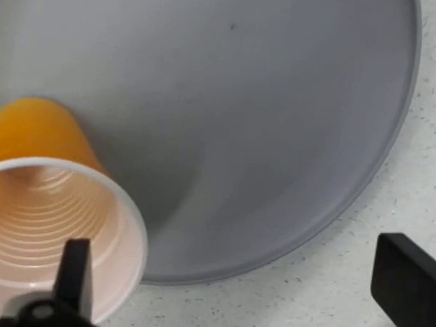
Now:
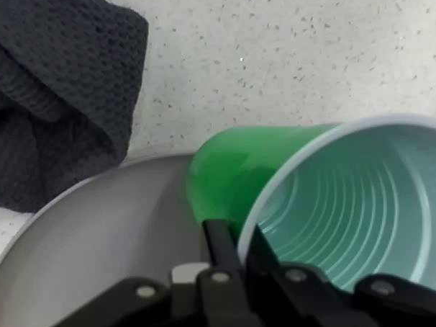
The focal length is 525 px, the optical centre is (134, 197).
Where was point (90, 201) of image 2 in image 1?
out of view
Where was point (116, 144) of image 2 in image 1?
out of view
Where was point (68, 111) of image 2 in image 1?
out of view
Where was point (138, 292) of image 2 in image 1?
on the gripper
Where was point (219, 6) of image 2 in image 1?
out of view
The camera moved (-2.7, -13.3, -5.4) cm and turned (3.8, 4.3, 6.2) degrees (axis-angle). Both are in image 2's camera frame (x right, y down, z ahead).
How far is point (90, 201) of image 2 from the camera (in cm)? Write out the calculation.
In image 1: out of view, so can't triangulate
Depth ≈ 31.3 cm
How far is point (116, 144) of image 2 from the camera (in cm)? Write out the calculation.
In image 1: out of view, so can't triangulate
Depth ≈ 26.0 cm
